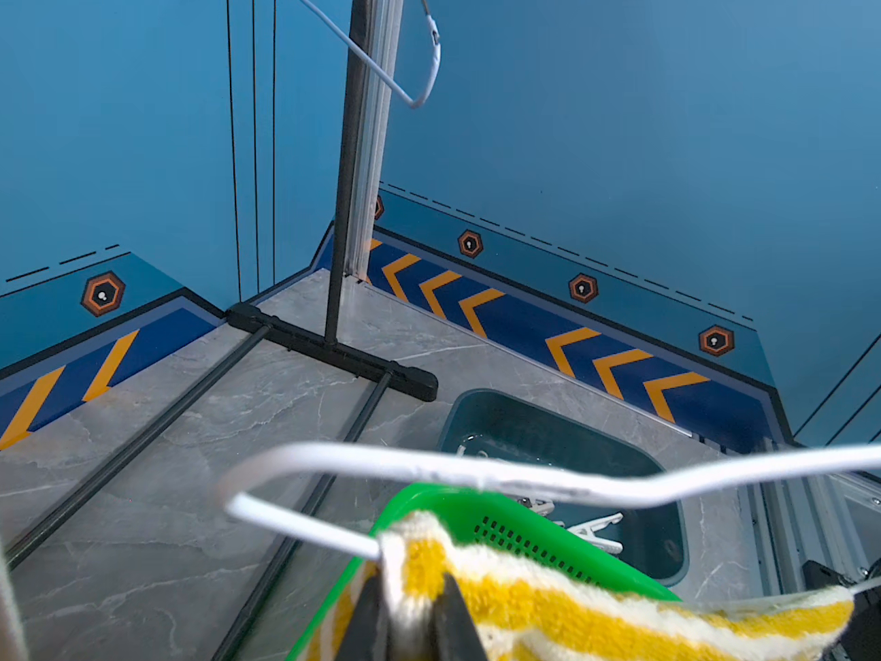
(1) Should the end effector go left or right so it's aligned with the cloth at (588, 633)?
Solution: Right.
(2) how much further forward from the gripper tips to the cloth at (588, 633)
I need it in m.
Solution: 0.015m.
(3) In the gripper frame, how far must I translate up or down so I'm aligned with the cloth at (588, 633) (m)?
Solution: Down 0.034m.
